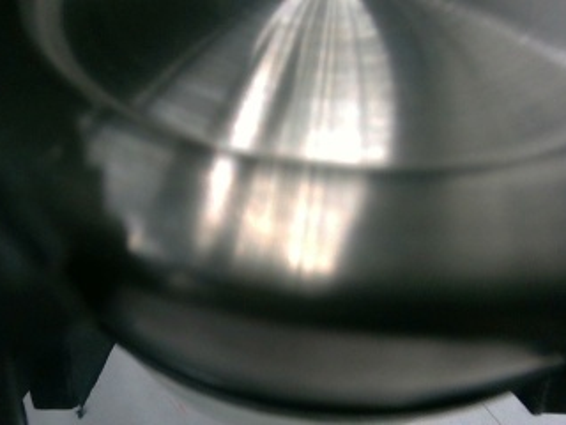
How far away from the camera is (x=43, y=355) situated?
60 millimetres

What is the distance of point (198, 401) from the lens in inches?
6.45

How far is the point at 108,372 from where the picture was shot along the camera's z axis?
0.169 m

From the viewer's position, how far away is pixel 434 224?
24.7 cm

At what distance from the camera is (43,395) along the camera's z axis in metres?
0.063

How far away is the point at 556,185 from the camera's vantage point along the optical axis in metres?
0.261
